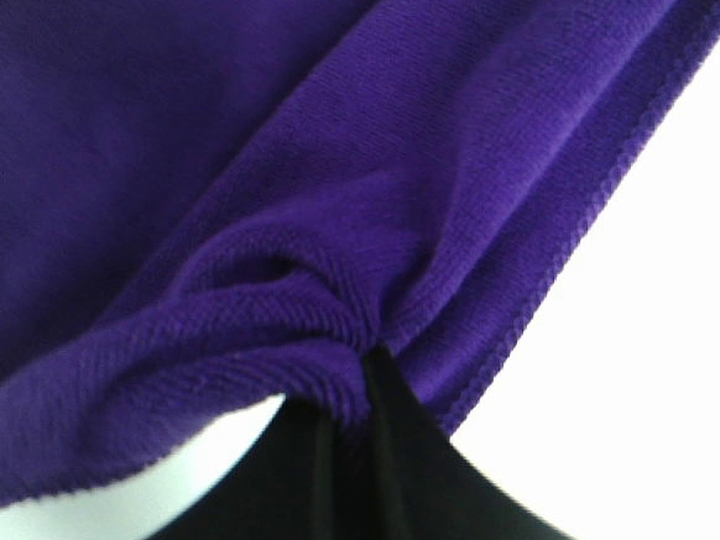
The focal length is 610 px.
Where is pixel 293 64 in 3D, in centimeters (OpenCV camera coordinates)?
(-1.8, -5.5, 16.2)

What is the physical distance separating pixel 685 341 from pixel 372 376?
0.573 feet

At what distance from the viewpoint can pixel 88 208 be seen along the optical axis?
15.9 cm

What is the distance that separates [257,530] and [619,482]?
211 millimetres

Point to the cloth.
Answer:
(323,211)

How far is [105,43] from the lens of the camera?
15.8cm

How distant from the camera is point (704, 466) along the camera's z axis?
247 millimetres

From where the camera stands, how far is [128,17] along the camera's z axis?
0.519ft

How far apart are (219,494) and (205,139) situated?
0.363ft

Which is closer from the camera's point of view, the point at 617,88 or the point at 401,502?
the point at 401,502

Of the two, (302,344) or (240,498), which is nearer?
(240,498)

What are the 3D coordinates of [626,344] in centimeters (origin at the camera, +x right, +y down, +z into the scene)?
(9.6, 2.7, 22.8)

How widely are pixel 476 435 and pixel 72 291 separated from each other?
141 mm

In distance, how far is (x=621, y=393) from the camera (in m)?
0.231

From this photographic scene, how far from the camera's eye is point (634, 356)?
0.229 metres

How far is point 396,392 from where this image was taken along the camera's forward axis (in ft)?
0.326

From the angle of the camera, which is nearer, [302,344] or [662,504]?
[302,344]

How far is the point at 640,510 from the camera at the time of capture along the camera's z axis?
243 millimetres
